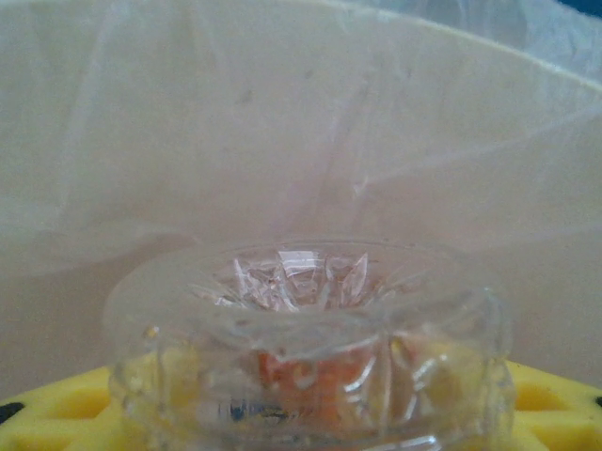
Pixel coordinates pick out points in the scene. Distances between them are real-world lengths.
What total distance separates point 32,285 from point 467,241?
0.516ft

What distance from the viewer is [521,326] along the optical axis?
5.84 inches

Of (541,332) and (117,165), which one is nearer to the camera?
(117,165)

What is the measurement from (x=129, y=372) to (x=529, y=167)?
0.411ft

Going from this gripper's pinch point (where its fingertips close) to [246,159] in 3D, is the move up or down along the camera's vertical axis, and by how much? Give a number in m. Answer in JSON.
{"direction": "up", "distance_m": 0.058}

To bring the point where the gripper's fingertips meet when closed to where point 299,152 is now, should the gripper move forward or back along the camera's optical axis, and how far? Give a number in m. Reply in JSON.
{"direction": "forward", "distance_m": 0.041}

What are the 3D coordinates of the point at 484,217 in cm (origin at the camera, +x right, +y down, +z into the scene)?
(6.8, -0.3, 13.6)

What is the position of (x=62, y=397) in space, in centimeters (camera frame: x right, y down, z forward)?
(-4.3, 3.1, 6.6)

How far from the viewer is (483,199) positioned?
0.132 m

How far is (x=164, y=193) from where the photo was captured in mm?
133

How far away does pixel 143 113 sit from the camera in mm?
106

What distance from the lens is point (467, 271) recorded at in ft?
0.493

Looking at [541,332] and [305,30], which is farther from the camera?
[541,332]

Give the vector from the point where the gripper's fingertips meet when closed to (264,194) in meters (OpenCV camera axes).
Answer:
(-0.016, -0.047, 0.055)

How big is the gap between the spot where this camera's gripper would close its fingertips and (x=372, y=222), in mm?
80

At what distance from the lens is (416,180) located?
13.8cm

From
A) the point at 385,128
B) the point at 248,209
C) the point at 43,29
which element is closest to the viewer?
the point at 43,29

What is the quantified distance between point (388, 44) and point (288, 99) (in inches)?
1.33

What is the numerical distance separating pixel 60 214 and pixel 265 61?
0.254 feet

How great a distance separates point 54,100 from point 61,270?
6.3cm

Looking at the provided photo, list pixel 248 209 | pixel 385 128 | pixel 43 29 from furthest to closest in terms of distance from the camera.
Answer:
1. pixel 248 209
2. pixel 385 128
3. pixel 43 29

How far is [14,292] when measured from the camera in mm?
117

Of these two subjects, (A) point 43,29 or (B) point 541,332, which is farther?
(B) point 541,332

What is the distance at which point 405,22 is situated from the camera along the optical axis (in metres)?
0.104

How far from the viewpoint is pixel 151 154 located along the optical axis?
0.386 feet

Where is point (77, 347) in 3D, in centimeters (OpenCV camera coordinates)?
(-9.5, 5.2, 15.6)
